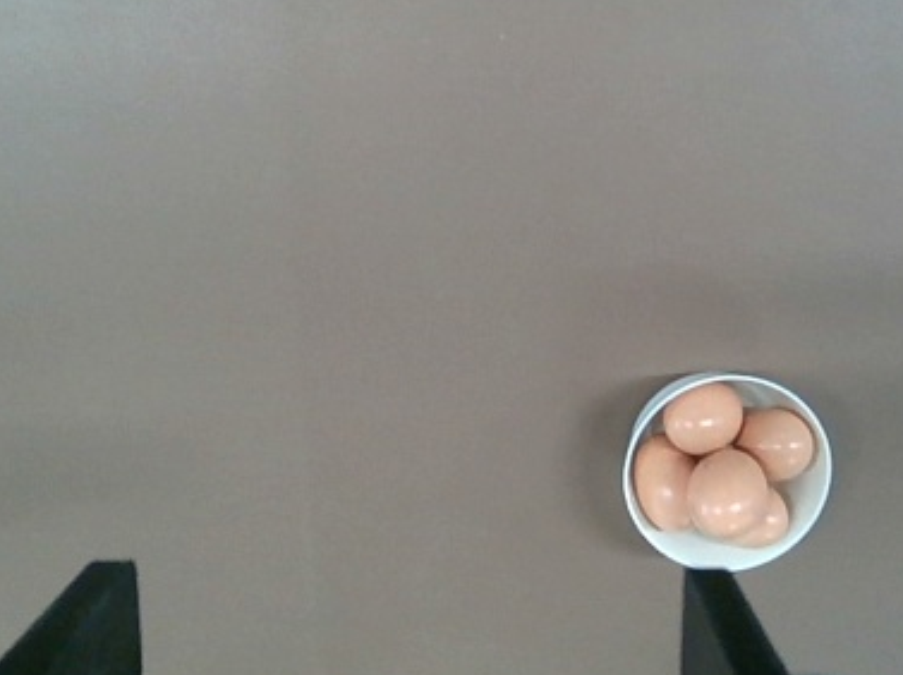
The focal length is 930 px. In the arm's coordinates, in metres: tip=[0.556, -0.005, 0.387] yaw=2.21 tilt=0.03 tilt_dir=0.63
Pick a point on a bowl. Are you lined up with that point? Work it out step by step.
Bowl: pixel (691, 546)
Where the gripper would land: (455, 258)
Gap right in the picture ≈ 0.135 m
Gap up in the picture ≈ -0.165 m
Picture right, in the arm's axes = (cos(yaw), sin(yaw)) = (cos(2.21), sin(2.21)) = (-0.597, 0.803)
Picture up, in the arm's axes = (-sin(yaw), cos(yaw)) = (-0.803, -0.597)
Move = gap right × picture right + gap up × picture up = 0.135 × (-0.597, 0.803) + (-0.165) × (-0.803, -0.597) = (0.052, 0.207) m
Goal = tip + move = (0.556, -0.005) + (0.052, 0.207) = (0.608, 0.202) m
Length of the move = √(0.052² + 0.207²) = 0.213 m
Lined up (within 0.02 m)? 0.213 ≥ 0.02, so no
